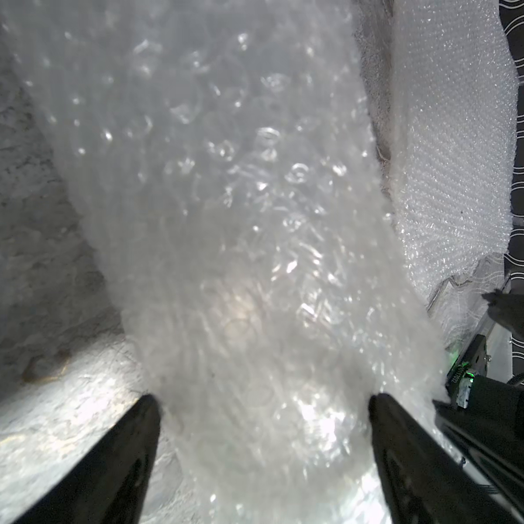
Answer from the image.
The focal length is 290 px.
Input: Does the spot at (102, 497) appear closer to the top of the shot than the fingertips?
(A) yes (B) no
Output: B
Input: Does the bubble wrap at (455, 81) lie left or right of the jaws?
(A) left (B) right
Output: B
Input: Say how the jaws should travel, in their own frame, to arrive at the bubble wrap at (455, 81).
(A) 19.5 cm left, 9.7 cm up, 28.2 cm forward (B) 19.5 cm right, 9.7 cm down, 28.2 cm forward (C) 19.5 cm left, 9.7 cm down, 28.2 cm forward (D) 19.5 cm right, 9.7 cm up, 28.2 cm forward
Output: D
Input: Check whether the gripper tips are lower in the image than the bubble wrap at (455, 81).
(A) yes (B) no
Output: A
